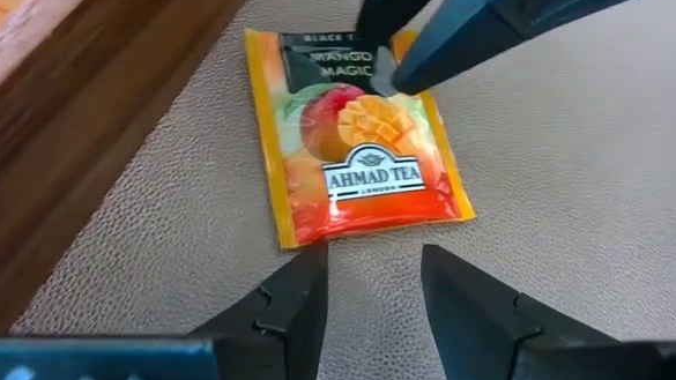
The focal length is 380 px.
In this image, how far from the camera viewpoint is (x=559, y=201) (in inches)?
5.29

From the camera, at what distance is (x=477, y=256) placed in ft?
0.394

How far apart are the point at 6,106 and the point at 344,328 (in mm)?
91

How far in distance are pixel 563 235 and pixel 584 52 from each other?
93 millimetres

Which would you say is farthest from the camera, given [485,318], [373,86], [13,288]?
[373,86]

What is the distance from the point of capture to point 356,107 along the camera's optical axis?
0.127 meters

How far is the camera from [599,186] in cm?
14.1

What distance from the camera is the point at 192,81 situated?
0.124 meters

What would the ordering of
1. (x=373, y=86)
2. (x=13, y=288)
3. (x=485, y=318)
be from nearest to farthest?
(x=485, y=318) < (x=13, y=288) < (x=373, y=86)

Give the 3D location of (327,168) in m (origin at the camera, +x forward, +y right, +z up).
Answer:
(0.117, -0.003, 0.007)

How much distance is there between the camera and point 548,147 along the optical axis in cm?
14.3

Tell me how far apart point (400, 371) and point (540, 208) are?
7.6cm

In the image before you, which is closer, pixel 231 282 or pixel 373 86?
pixel 231 282

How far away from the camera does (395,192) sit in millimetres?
119

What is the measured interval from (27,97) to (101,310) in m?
0.053

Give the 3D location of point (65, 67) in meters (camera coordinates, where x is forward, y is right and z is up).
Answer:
(0.081, -0.058, 0.026)

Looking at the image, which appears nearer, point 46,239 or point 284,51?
point 46,239

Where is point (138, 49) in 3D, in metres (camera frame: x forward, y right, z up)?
(0.099, -0.052, 0.036)

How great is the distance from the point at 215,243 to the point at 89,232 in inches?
1.29

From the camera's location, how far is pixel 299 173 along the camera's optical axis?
0.115 meters

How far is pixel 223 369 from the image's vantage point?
0.035 meters

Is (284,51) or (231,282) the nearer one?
(231,282)

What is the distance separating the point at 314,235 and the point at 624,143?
13.7cm
